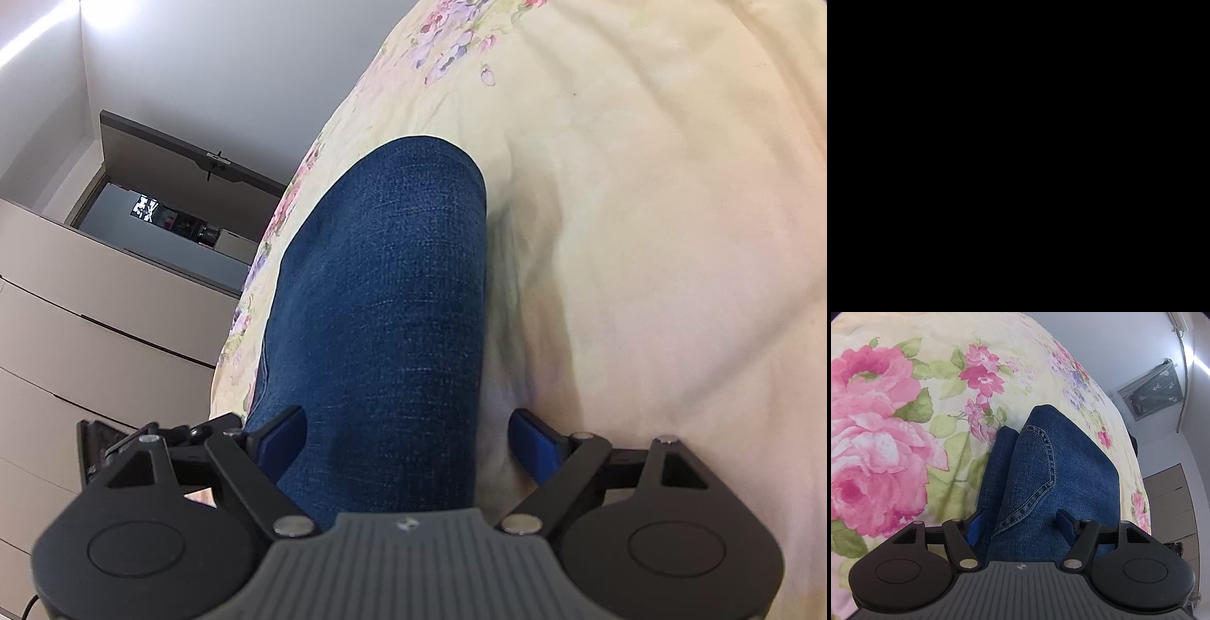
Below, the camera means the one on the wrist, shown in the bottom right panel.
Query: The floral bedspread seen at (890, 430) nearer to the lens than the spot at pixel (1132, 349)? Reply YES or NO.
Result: YES.
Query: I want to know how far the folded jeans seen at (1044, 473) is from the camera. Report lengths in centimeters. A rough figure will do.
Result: About 17 centimeters from the camera.
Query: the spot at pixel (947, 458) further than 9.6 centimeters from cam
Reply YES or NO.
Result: YES.
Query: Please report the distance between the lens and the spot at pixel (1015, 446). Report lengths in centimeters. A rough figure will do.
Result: Somewhere near 19 centimeters.
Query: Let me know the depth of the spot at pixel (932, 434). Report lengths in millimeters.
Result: 153 millimeters, roughly.
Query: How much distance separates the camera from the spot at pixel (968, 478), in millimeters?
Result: Approximately 166 millimeters.
